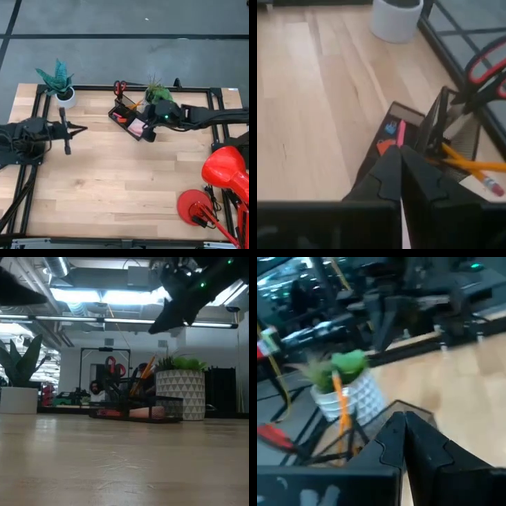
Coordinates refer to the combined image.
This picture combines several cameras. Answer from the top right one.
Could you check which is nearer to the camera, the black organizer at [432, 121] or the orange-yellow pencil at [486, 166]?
The orange-yellow pencil.

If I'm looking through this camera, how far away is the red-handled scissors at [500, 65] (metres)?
0.239 metres.

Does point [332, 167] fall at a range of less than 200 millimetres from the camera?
No.

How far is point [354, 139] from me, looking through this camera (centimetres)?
32.2 centimetres.

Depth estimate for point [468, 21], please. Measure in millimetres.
2245 millimetres.

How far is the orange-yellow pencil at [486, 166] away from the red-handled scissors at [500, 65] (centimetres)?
11.6 centimetres.

